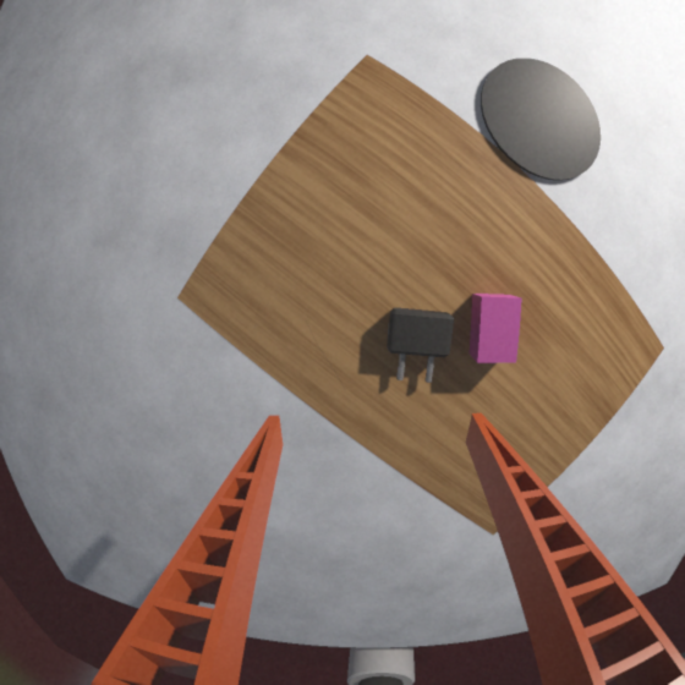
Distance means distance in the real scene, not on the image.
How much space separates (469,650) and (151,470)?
7.914ft

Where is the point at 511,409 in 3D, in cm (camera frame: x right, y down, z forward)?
(12.4, 4.9, 23.7)

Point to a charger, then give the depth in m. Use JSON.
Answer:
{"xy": [418, 336], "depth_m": 0.216}

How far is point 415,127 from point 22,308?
0.391 metres

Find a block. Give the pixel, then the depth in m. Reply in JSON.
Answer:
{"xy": [494, 328], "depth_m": 0.205}

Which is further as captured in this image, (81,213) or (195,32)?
(81,213)

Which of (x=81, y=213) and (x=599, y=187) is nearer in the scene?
(x=599, y=187)

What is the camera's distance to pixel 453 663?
159.6 cm

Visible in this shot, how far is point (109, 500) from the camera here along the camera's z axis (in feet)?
0.979

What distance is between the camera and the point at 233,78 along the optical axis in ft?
0.657

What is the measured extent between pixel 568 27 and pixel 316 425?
38.1 cm

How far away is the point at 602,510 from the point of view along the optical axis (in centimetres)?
25.3

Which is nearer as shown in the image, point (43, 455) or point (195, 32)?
point (195, 32)

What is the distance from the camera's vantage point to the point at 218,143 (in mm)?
213

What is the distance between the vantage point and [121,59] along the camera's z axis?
197mm

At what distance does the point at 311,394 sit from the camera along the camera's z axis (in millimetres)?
247

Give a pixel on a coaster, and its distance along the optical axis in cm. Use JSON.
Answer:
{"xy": [541, 119], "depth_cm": 18.5}

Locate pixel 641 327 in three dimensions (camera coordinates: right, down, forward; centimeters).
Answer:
(23.7, -1.2, 21.3)

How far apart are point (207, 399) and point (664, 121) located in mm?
449

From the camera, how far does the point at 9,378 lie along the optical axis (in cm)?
28.1
